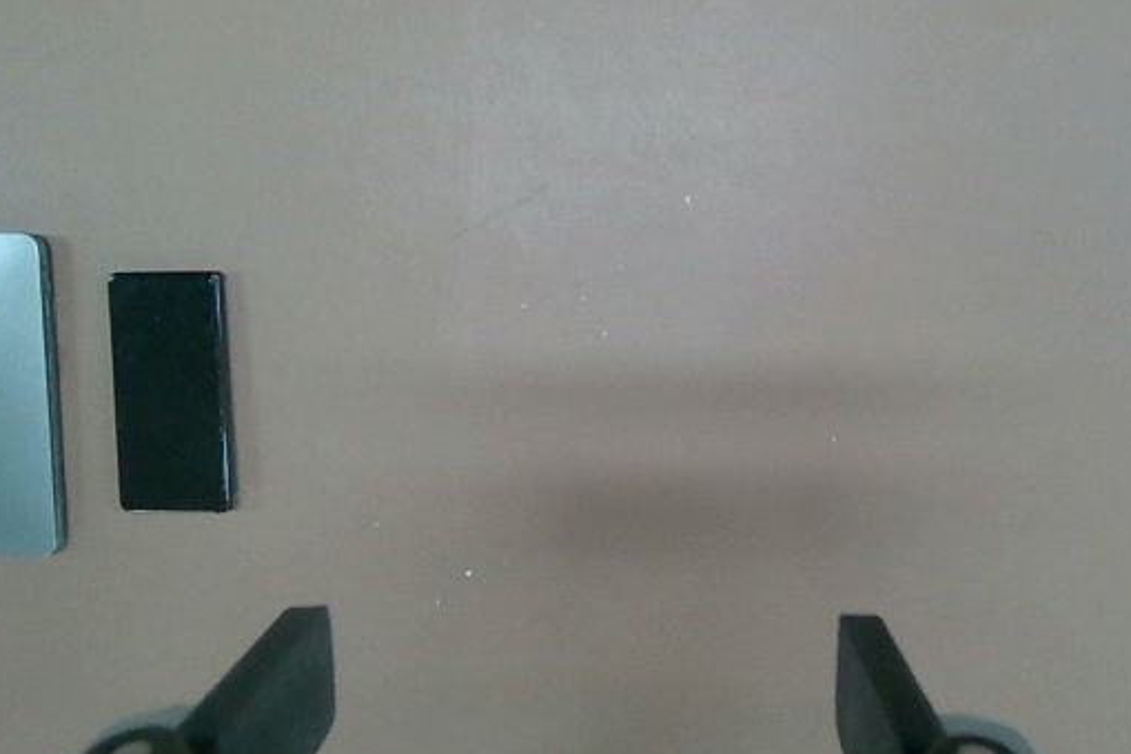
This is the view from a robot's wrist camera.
From one end to the other, the phone at pixel column 165, row 316 is roughly 0.154 metres.
Edge to edge, the phone at pixel column 165, row 316 spans 0.075 metres.
Looking through the camera, the phone at pixel column 165, row 316 is about 0.544 metres away.
